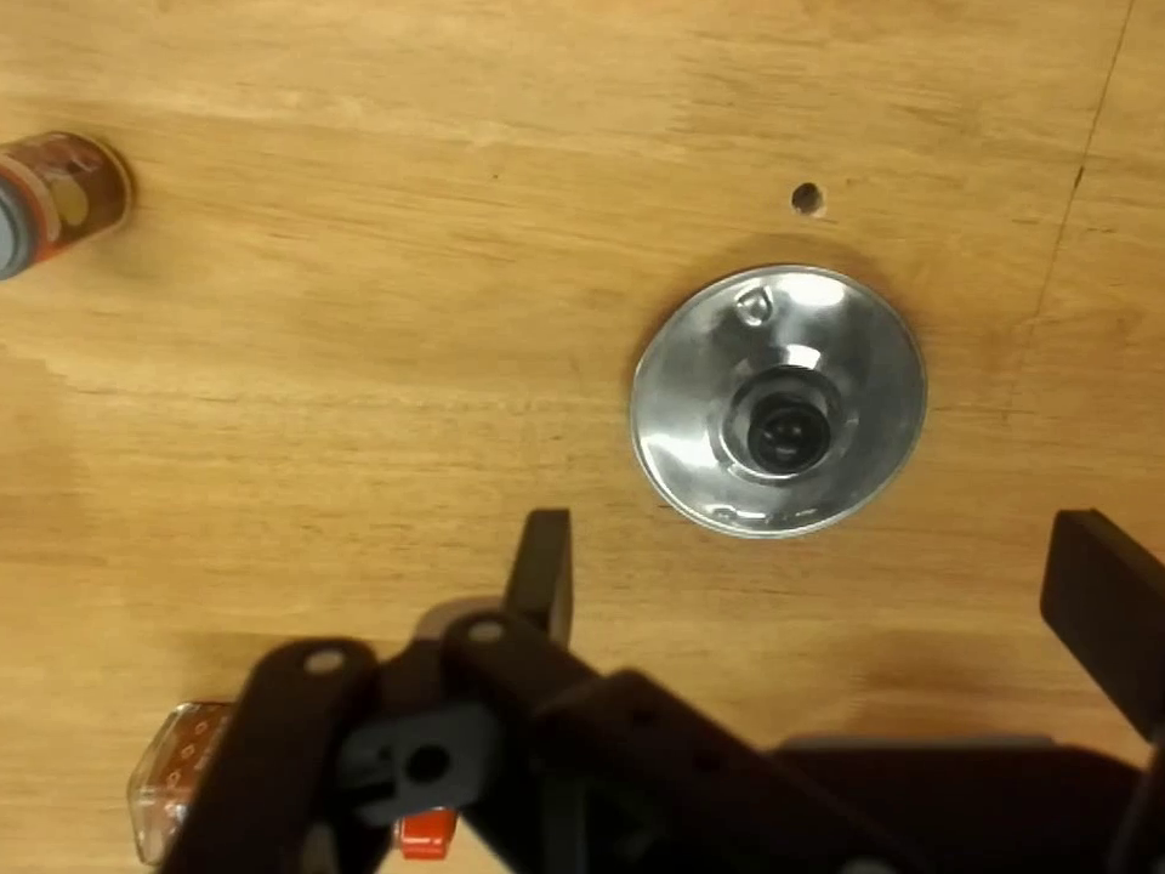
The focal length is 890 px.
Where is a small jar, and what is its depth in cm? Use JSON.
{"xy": [60, 202], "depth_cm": 21.7}
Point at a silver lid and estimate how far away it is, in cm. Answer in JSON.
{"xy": [714, 351], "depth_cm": 27.1}
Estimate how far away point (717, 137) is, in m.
0.255
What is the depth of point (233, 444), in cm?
28.9
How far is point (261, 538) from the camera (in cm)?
30.5
